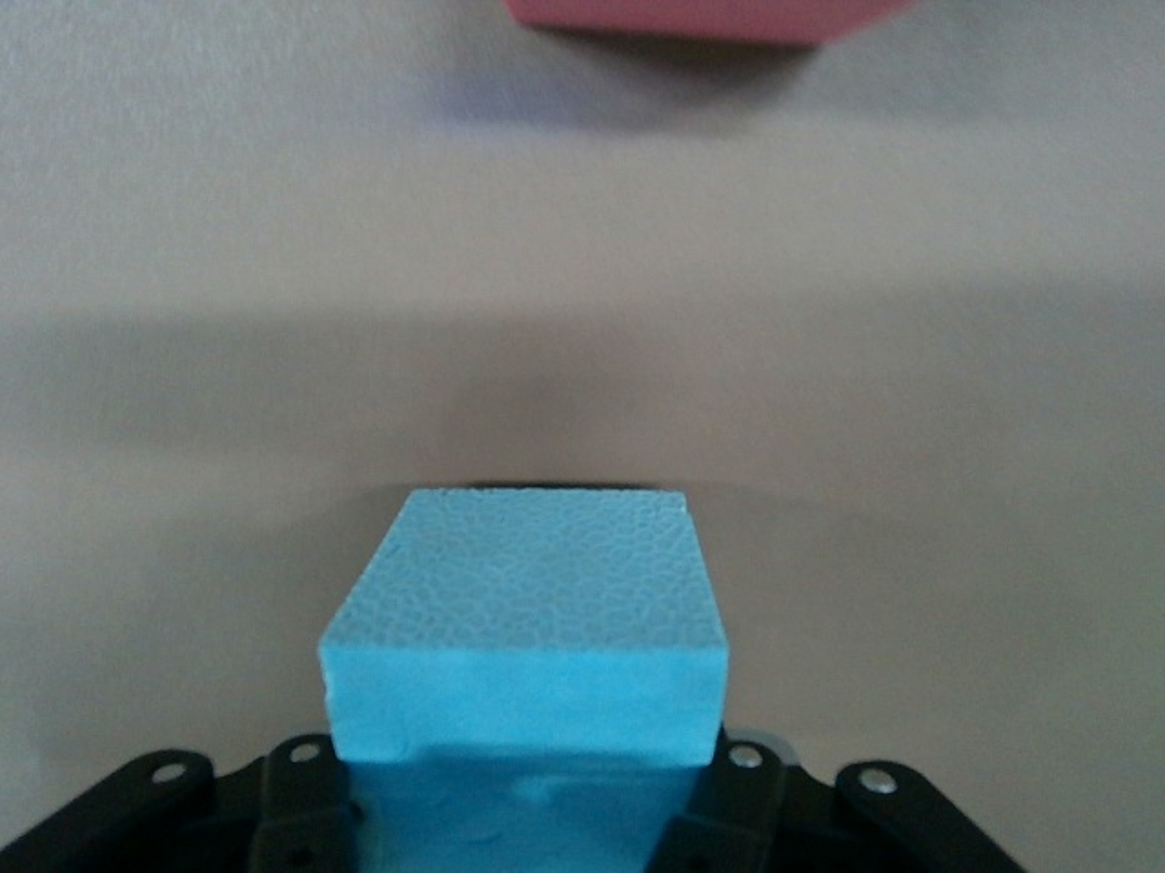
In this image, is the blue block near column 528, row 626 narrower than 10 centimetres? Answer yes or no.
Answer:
Yes.
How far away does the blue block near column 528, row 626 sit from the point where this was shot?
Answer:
10.7 centimetres.
